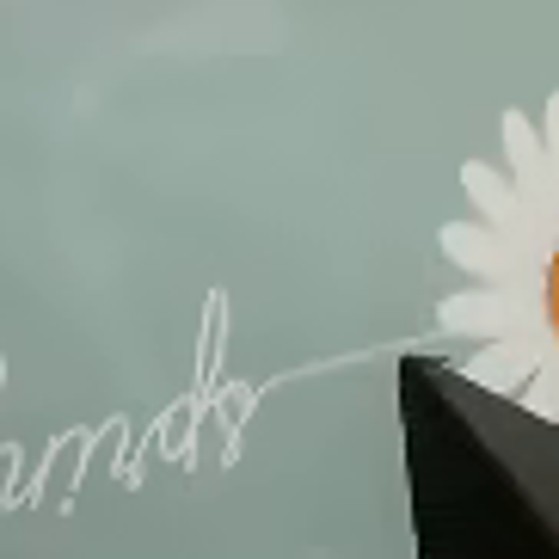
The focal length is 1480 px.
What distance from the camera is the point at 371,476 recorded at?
41.3 cm

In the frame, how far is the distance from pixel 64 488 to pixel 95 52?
10.9 centimetres

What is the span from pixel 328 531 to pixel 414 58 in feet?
0.444

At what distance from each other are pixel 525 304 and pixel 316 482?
0.090 meters

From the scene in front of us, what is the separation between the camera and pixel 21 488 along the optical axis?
1.164ft

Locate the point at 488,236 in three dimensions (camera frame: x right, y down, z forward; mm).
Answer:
(61, -13, 440)

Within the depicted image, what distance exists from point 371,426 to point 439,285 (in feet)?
0.152

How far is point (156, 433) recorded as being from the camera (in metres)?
0.376

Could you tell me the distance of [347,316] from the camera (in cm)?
41.1

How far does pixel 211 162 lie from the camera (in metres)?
0.388

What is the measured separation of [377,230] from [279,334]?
0.044m

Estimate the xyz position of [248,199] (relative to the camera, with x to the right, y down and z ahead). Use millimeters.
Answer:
(-8, -21, 394)

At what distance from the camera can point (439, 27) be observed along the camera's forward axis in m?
0.432

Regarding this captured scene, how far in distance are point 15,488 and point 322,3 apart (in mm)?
158

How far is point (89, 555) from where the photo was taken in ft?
1.196

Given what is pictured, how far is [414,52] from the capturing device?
427 mm

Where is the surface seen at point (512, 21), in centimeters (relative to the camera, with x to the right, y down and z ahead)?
(7.0, -7.8, 44.8)

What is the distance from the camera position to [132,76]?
375 mm
